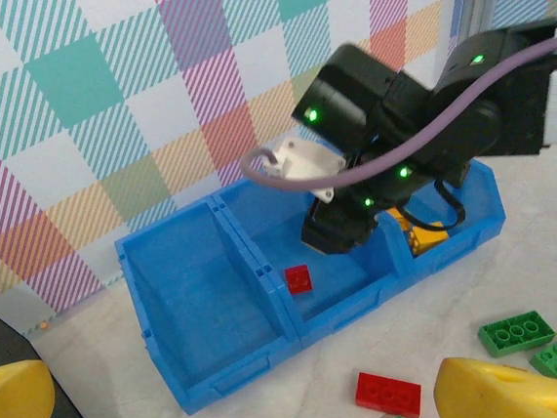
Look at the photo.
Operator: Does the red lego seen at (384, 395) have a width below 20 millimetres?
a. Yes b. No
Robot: b.
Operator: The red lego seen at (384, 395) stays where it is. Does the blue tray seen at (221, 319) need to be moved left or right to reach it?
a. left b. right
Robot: b.
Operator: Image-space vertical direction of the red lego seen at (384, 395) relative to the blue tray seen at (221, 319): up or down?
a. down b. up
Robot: a.
